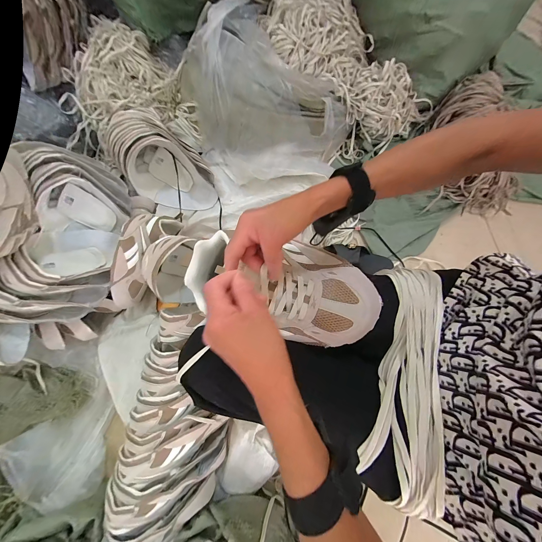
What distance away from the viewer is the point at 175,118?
78.1 cm

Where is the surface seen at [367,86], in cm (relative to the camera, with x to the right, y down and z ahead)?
(28.5, -54.3, 68.3)

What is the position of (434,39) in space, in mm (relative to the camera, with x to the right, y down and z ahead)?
(440, -624, 623)

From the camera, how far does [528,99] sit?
786 mm

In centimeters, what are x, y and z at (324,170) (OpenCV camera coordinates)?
(17.8, -33.3, 76.9)

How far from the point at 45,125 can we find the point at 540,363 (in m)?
1.190

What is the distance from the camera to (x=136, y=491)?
1.446 feet

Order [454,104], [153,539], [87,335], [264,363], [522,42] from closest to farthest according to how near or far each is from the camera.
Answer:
[264,363]
[153,539]
[87,335]
[454,104]
[522,42]

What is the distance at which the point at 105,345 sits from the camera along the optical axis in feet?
2.094

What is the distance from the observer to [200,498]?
0.497 m

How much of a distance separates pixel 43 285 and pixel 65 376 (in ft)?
1.017

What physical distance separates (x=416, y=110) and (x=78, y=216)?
1052mm

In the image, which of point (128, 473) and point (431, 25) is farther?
point (431, 25)

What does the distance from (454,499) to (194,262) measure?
411 mm

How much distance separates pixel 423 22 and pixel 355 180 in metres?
0.753

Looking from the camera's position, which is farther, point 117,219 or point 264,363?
point 117,219

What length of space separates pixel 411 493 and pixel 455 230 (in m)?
0.806

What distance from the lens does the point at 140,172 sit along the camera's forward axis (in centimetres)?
73.7

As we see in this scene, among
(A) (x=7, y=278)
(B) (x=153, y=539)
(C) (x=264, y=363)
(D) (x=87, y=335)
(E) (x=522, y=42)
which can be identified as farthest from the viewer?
(E) (x=522, y=42)

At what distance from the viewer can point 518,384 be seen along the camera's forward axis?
0.205 m

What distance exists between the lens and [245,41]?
617 mm

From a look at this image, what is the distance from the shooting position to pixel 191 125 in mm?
780

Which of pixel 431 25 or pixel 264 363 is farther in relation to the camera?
pixel 431 25
